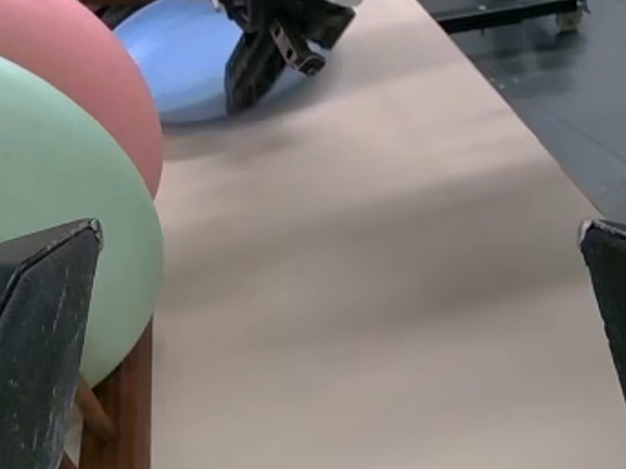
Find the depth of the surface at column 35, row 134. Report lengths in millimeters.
183 millimetres

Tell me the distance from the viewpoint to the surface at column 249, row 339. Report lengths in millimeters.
323 millimetres

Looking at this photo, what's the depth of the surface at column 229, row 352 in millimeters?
319 millimetres

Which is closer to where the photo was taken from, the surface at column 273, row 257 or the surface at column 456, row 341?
The surface at column 456, row 341

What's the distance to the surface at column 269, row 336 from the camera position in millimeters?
323 millimetres

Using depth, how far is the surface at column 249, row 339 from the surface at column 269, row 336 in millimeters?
9 millimetres

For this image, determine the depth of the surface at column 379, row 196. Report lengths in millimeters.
389 millimetres

